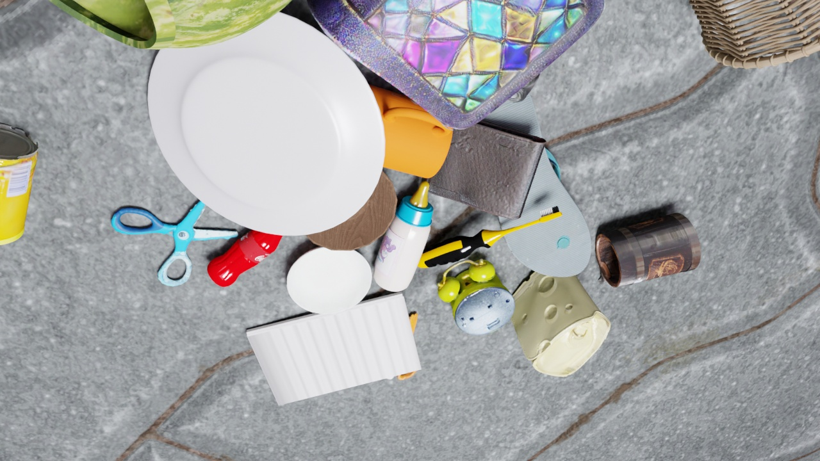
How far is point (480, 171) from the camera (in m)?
0.650
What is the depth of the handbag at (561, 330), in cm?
79.1
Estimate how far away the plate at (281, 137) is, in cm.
57.7
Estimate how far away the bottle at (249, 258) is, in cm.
68.1
